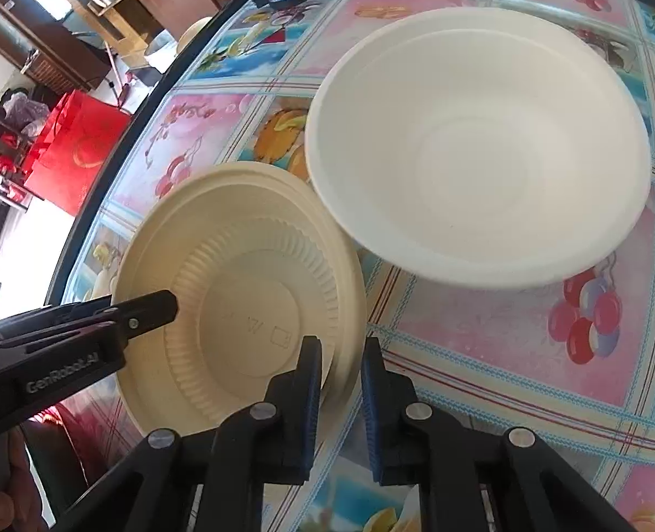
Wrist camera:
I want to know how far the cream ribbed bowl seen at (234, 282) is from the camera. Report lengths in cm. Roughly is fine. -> 18 cm
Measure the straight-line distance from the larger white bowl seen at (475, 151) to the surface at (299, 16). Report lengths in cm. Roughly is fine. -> 24 cm
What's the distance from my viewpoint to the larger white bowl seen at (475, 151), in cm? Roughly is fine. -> 16 cm
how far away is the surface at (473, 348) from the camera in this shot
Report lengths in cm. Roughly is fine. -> 14 cm
